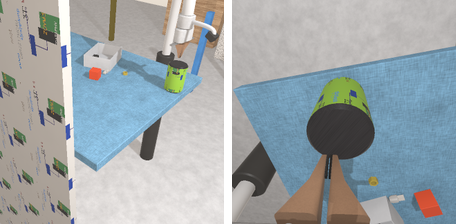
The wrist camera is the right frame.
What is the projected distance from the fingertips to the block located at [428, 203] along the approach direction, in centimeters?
About 8.6 cm along the axis.
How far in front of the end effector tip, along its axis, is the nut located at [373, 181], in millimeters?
That'd be 112 mm.
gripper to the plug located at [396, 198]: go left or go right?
Right, no doubt.
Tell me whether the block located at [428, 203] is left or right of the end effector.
The block located at [428, 203]? right.
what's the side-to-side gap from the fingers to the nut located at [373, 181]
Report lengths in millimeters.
It's 87 mm right.
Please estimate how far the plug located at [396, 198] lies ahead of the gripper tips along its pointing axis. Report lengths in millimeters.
About 107 mm.
